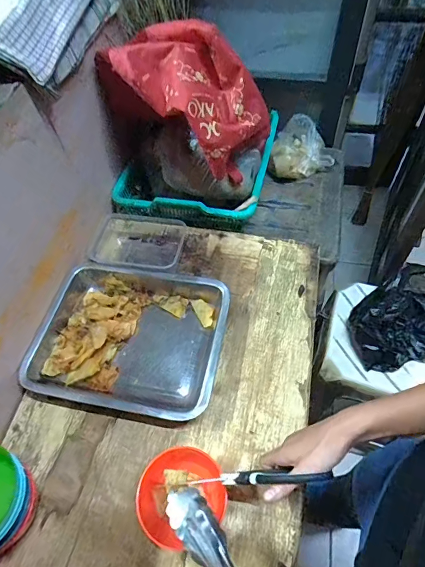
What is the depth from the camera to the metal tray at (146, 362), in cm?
62.0
